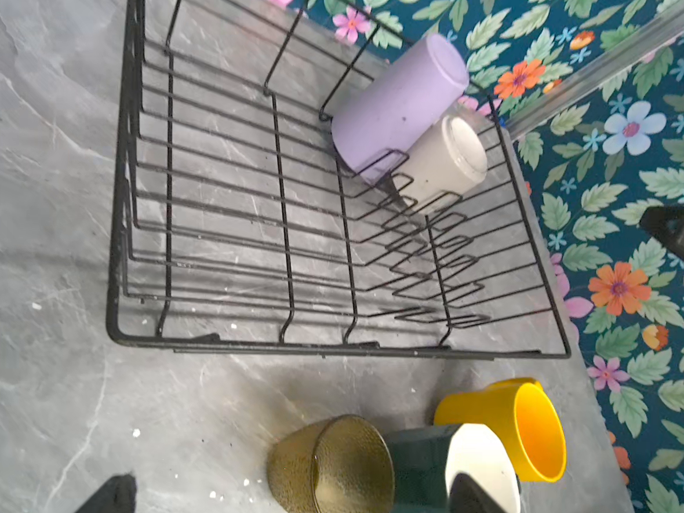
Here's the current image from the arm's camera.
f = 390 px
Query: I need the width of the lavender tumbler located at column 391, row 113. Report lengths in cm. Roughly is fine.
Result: I'd estimate 7 cm.
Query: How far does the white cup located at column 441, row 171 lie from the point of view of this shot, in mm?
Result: Estimated at 436 mm.
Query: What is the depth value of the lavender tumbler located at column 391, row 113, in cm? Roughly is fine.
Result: The camera is 39 cm from the lavender tumbler located at column 391, row 113.
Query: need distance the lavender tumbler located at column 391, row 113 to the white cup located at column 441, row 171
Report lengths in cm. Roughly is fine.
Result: About 9 cm.
